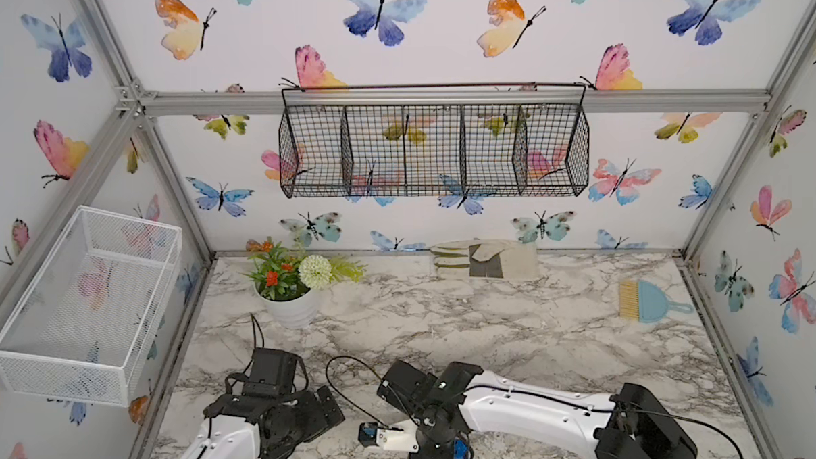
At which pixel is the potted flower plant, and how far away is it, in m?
(287, 282), 0.980 m
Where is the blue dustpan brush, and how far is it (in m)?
(642, 301), 1.138 m
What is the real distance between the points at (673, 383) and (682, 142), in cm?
49.3
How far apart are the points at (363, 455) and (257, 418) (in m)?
0.35
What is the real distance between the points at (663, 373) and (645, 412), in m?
0.57
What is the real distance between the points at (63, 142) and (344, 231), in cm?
57.5
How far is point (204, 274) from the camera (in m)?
1.26
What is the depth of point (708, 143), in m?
1.04
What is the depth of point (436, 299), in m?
1.15
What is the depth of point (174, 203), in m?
1.11
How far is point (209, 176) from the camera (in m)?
1.11
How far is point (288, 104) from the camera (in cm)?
93.7
